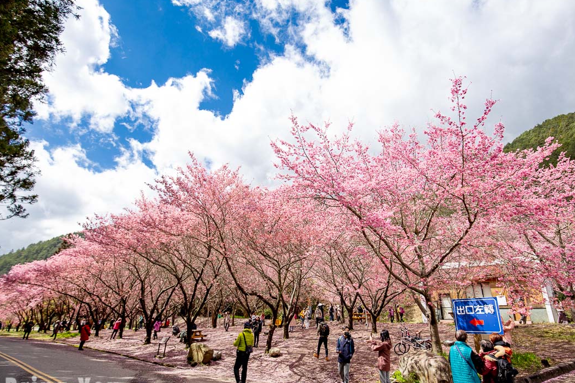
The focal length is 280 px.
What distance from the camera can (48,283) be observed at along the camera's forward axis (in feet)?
96.1

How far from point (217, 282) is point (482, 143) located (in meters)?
19.0

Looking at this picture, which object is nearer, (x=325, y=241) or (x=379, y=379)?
(x=379, y=379)

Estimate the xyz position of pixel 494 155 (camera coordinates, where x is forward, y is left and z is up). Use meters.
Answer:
(7.29, -5.52, 0.97)

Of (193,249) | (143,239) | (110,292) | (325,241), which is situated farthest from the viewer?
(110,292)

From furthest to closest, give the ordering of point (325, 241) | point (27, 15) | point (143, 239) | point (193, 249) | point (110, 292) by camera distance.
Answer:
1. point (110, 292)
2. point (193, 249)
3. point (143, 239)
4. point (325, 241)
5. point (27, 15)

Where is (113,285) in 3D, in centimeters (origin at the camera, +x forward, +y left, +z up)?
(3105, 1852, -1010)

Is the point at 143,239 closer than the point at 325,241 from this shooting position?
No

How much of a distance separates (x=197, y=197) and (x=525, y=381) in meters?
13.8

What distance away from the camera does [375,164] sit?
1040 centimetres

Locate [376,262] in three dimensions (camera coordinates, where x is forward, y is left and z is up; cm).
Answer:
(1603, -516, -408)

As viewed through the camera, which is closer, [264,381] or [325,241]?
[264,381]

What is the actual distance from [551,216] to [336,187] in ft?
20.2

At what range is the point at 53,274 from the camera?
1083 inches

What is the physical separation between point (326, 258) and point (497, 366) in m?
14.0

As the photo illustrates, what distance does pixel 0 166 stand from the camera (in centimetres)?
967

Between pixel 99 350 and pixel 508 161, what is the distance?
2334 cm

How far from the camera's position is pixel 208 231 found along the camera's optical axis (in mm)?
14831

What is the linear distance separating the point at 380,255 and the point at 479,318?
137 inches

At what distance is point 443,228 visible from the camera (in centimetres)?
1061

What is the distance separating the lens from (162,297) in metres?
34.1

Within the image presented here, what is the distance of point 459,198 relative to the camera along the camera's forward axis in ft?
24.9

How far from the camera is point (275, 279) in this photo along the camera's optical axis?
2339cm
